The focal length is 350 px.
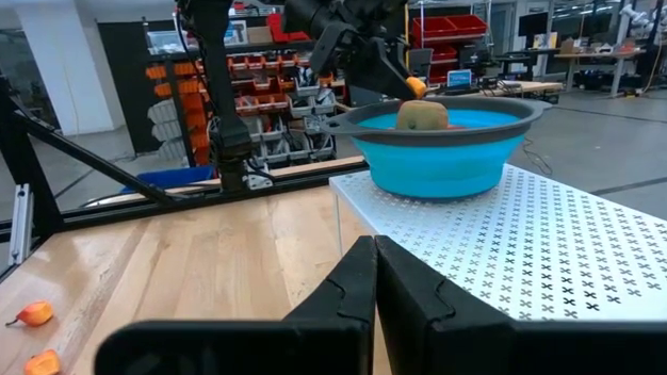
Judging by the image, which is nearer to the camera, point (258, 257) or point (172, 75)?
point (258, 257)

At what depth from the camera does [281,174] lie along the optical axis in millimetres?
868

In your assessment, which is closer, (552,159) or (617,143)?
(552,159)

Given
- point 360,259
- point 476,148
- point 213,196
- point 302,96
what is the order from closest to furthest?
point 360,259 → point 476,148 → point 213,196 → point 302,96

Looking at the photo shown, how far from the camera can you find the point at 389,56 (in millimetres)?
427

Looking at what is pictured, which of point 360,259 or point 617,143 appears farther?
point 617,143

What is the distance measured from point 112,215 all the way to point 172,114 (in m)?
2.116

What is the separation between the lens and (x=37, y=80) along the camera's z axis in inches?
177.17

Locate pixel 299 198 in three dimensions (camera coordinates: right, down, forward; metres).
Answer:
(-0.073, 0.024, 0.748)

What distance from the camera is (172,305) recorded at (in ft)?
1.469

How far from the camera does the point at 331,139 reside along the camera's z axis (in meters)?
2.465

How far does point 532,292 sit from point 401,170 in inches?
5.95

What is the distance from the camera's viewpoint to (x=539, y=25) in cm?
475.1

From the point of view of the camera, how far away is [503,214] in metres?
0.309

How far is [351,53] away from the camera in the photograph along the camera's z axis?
38.2 cm

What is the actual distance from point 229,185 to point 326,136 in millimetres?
1723

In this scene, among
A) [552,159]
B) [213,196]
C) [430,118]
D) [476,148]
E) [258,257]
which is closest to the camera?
[476,148]

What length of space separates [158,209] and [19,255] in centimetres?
22.7

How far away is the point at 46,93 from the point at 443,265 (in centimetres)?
594.0

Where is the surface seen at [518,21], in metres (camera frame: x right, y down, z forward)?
(2.679, -2.401, 4.914)

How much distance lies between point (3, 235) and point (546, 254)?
2.924 feet

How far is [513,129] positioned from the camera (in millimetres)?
287

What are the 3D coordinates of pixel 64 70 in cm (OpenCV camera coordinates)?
(-352.1, -152.6, 451.3)
